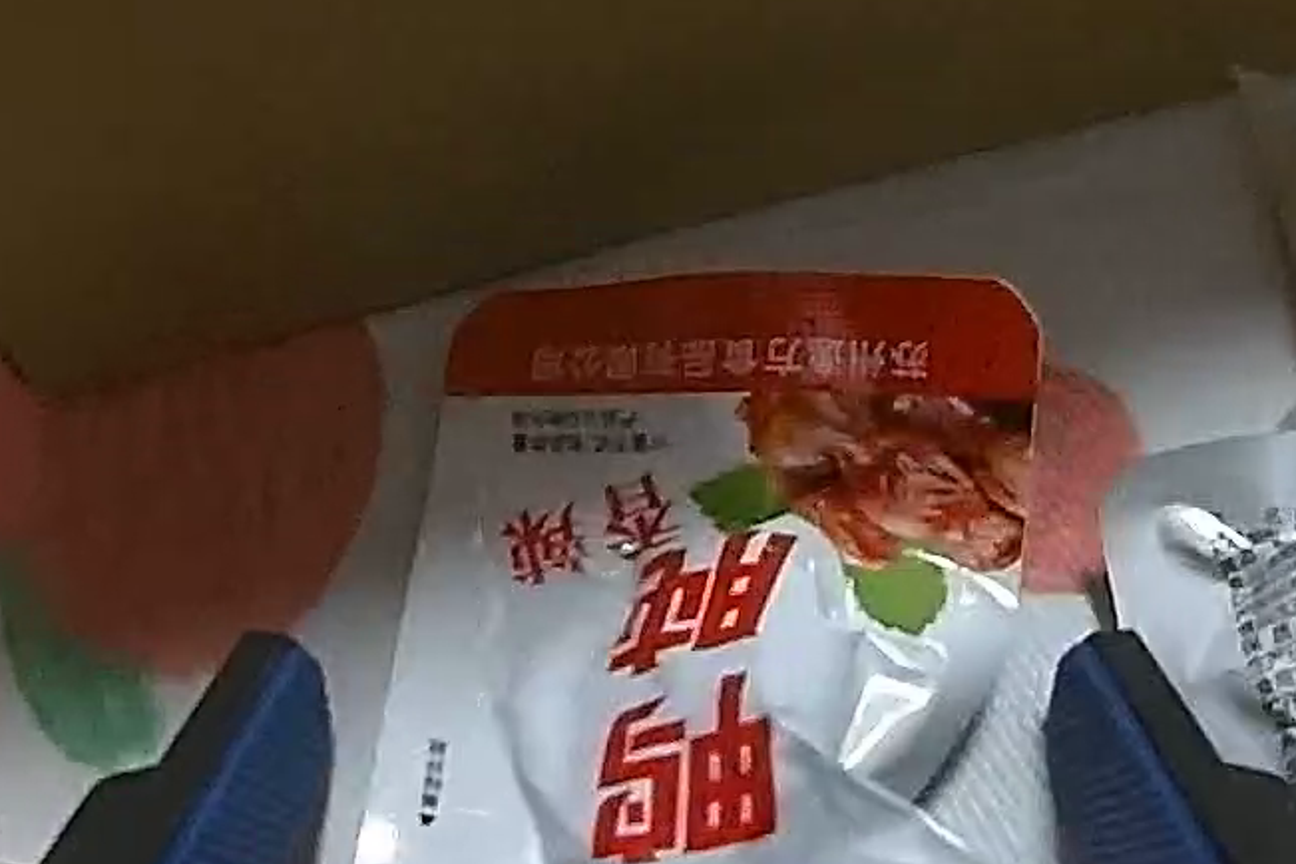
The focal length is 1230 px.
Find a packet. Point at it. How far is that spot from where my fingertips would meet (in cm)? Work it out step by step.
Where the fingertips would meet: at (694, 652), depth ≈ 13.1 cm
Packet: at (719, 552), depth ≈ 11.2 cm
Ahead = object depth − fingertip depth = 11.2 − 13.1 = -1.9 cm
Right of the fingertips ≈ 0.2 cm
Down from the fingertips ≈ -1.5 cm
Straight-line distance = √(ahead² + right² + down²) = √((-1.9)² + 0.2² + (-1.5)²) = 2.4 cm
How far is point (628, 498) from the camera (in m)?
0.12
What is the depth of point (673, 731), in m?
0.10
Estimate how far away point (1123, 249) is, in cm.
16.0
